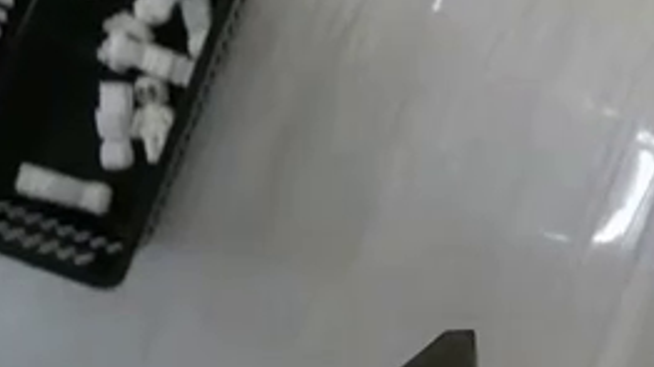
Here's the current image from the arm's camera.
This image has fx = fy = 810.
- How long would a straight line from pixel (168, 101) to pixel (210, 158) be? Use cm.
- 2.9 cm
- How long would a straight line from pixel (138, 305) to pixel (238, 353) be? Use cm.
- 4.7 cm
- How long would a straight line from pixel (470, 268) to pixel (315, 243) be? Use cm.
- 6.8 cm
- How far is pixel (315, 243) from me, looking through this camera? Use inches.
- 14.2 in
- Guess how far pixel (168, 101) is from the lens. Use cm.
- 36.8 cm
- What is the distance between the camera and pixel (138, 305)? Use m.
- 0.371 m
